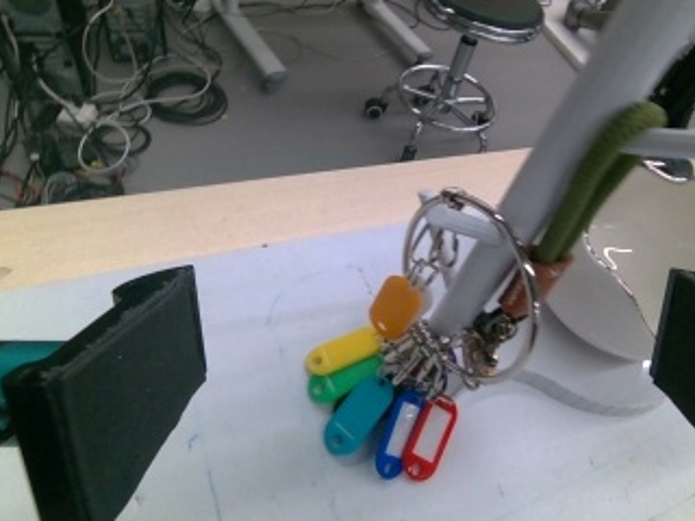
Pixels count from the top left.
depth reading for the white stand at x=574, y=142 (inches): 6
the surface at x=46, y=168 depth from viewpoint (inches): 45
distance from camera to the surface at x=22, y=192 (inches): 44
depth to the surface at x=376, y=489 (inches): 10
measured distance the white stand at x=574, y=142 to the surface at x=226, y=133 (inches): 52
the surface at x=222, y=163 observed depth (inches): 51
